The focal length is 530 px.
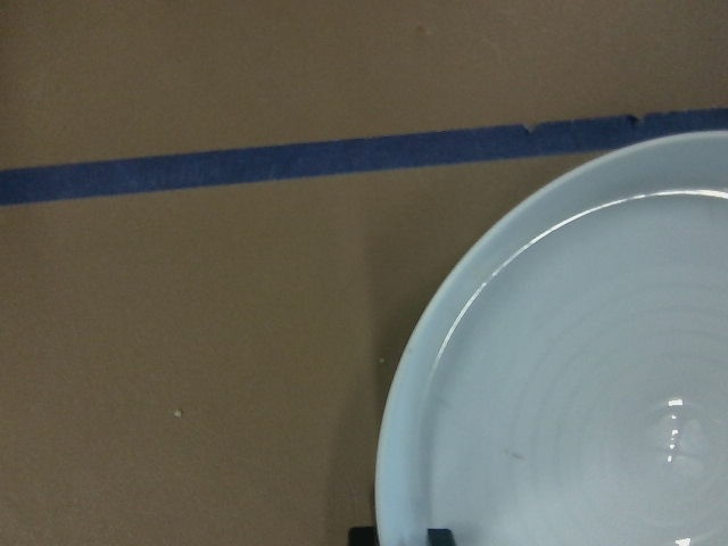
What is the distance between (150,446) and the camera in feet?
0.499

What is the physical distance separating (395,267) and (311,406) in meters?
0.047

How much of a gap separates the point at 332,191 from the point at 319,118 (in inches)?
0.81

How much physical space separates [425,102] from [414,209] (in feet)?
0.099

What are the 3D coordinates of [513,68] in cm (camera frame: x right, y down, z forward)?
(4.3, -5.9, 15.1)

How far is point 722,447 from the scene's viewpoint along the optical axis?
15.2cm

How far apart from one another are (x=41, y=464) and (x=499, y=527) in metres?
0.132

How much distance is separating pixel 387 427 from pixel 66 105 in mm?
125

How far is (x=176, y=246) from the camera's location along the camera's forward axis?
0.149 metres

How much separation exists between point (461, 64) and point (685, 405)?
0.384 ft

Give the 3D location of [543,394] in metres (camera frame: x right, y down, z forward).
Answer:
(0.051, 0.034, 0.150)

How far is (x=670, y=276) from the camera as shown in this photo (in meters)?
0.150

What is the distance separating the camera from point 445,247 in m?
0.153

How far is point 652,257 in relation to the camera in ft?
0.490

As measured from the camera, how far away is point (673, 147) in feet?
0.477

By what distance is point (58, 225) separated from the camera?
0.480 ft

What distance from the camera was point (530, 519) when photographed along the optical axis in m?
0.150

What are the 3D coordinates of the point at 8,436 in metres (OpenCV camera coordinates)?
(-0.101, 0.046, 0.150)
